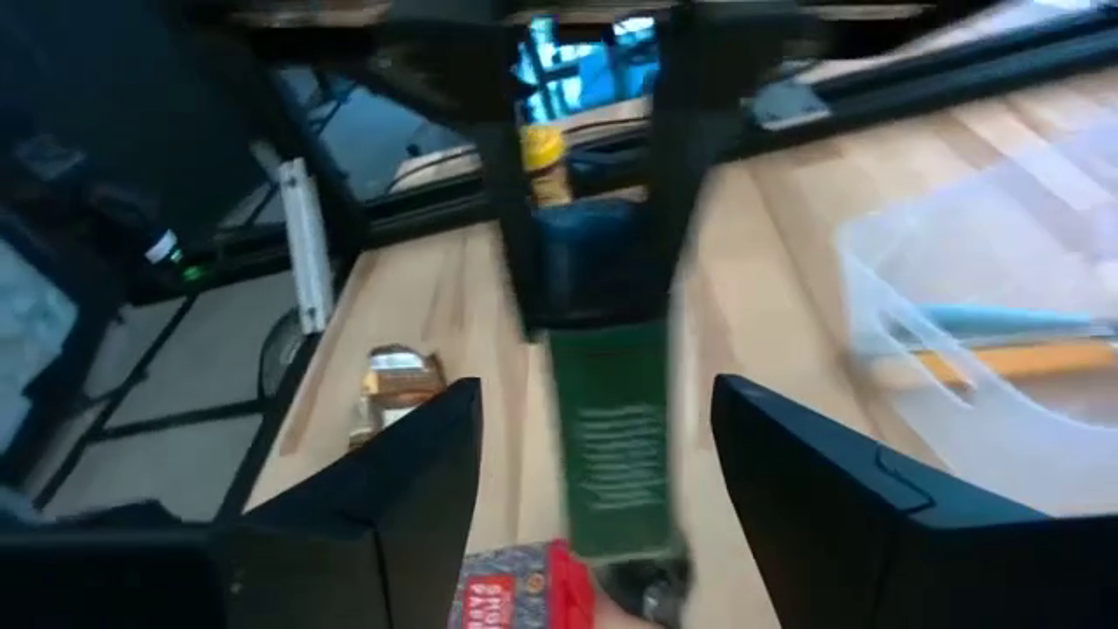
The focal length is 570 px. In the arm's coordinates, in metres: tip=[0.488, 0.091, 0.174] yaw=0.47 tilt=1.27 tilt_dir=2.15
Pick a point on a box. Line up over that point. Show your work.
Box: pixel (615, 435)
Where the gripper would land: (651, 502)
Error right in the picture ~ -0.004 m
Error up in the picture ~ 0.006 m
Picture right, in the arm's axes = (cos(yaw), sin(yaw)) = (cos(0.47), sin(0.47)) = (0.892, 0.453)
Picture up, in the arm's axes = (-sin(yaw), cos(yaw)) = (-0.453, 0.892)
Move = error right * picture right + error up * picture up = -0.004 * (0.892, 0.453) + 0.006 * (-0.453, 0.892) = (-0.006, 0.004) m
Goal = tip + move = (0.488, 0.091) + (-0.006, 0.004) = (0.482, 0.095) m
Length of the move = sqrt((-0.006)**2 + 0.004**2) = 0.007 m
Lined up before the move (within 0.02 m)? 0.007 < 0.02, so yes
